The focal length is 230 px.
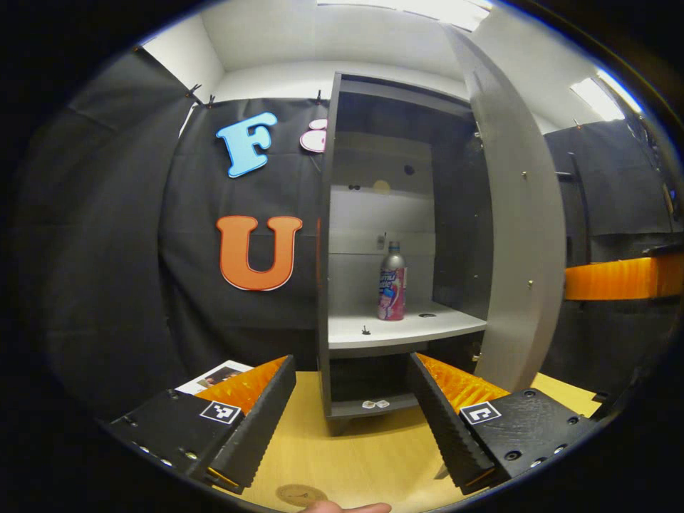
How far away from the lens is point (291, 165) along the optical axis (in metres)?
0.78

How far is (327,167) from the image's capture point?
326 millimetres

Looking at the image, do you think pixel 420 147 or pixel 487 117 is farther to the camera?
pixel 420 147

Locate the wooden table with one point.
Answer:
(345,456)

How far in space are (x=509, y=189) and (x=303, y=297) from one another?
685 mm

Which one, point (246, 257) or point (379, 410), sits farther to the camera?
point (246, 257)

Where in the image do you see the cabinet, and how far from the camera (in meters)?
[396,235], 0.628 meters

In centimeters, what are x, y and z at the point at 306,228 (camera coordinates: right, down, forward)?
(-12.1, -10.9, 76.9)

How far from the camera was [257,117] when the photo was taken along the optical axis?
2.462ft

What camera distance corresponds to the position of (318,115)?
800mm

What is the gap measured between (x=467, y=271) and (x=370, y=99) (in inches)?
20.00

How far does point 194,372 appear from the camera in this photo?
677mm

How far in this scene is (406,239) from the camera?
0.63 metres

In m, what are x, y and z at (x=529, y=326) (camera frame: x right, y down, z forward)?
(0.324, 0.140, 0.281)

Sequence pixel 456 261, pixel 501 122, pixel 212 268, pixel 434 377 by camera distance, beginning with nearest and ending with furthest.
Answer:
pixel 434 377 < pixel 501 122 < pixel 456 261 < pixel 212 268

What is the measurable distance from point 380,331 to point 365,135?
0.63 m

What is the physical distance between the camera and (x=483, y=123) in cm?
37.0

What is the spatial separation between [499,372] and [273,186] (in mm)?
905

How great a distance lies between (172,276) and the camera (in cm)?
67.5
